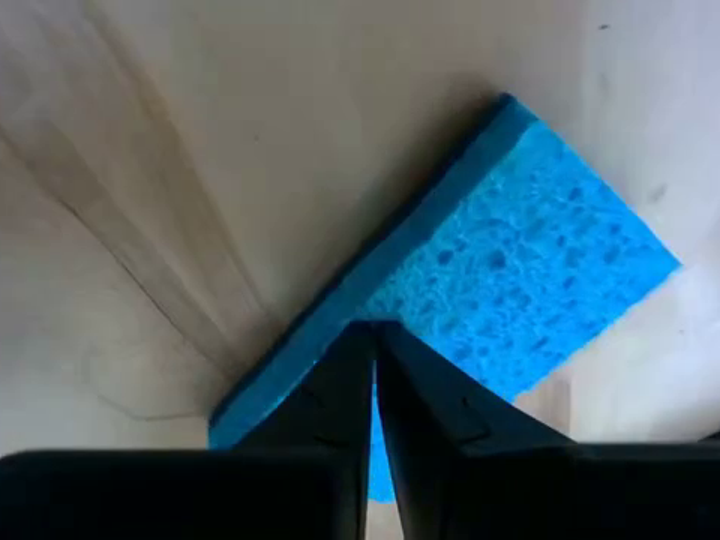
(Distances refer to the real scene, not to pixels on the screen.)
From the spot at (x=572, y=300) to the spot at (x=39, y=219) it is 0.109 m.
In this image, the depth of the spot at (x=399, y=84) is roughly 0.089 m.
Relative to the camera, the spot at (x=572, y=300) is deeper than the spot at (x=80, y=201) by 0.030 m.
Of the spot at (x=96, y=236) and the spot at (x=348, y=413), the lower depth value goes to the spot at (x=348, y=413).
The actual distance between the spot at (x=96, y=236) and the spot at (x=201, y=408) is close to 0.056 m.
